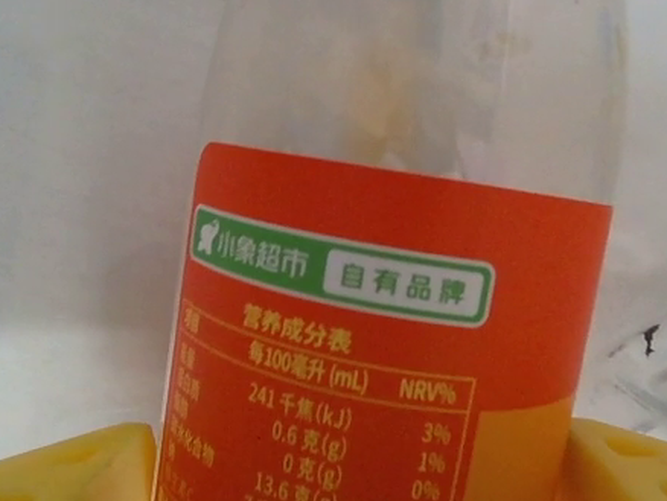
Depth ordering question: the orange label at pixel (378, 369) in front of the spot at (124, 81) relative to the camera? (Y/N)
Y
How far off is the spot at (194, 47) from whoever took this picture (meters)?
0.10m
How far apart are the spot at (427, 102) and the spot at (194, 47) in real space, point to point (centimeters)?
5cm
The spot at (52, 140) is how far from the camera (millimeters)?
106mm
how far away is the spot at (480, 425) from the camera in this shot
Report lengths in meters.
0.07m
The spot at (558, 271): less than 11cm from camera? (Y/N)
Y
